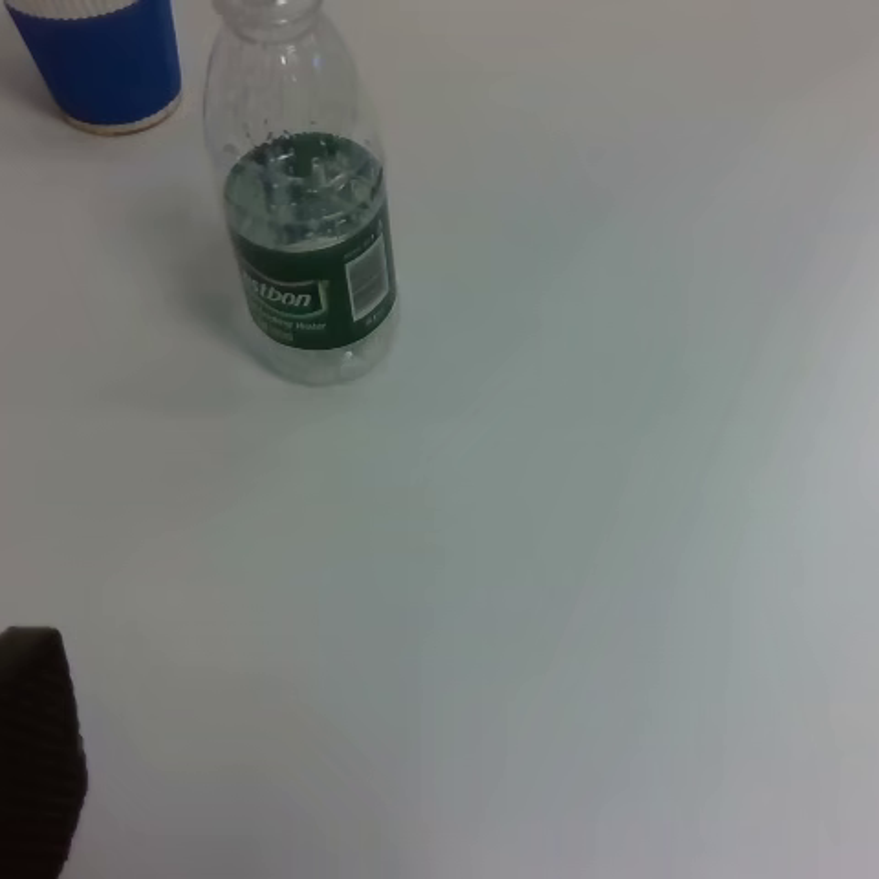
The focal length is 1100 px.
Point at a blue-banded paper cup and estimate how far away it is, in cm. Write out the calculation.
Position in the image: (107, 54)
Endpoints: (39, 67), (178, 67)
Apparent span = 178 - 39 = 139 px
Actual span ≈ 6.2 cm
Distance from the camera = focal length × actual span / apparent span = 1100 × 6.2 / 139 = 49.1 cm
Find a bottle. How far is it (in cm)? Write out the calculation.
Position in the image: (290, 132)
Endpoints: (224, 203), (383, 167)
Apparent span = √((383 - 224)² + (203 - 167)²) = 163 px
Actual span ≈ 5.6 cm
Distance from the camera = focal length × actual span / apparent span = 1100 × 5.6 / 163 = 37.8 cm
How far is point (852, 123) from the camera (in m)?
0.558
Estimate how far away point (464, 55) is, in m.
0.586
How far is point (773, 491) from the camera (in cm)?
42.3
